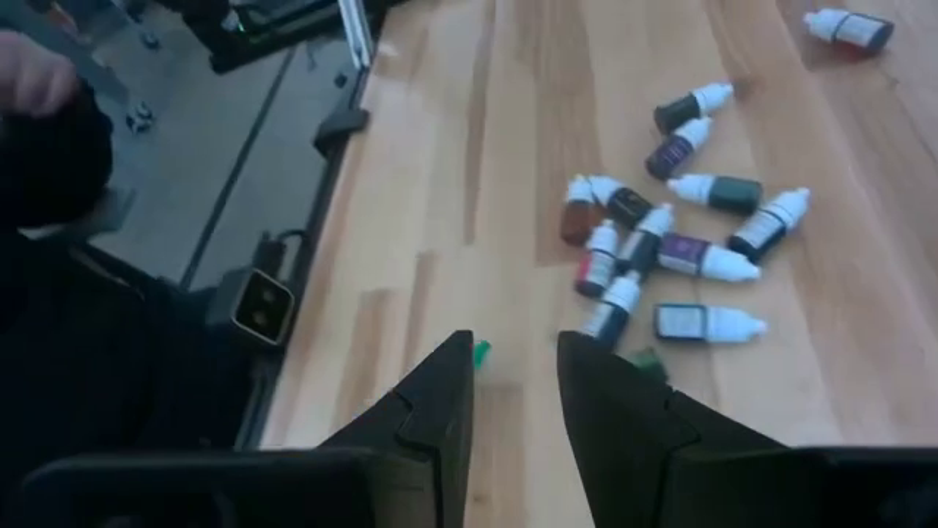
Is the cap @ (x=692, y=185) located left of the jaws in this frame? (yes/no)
No.
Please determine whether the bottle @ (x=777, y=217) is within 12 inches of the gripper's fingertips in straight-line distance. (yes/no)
Yes.
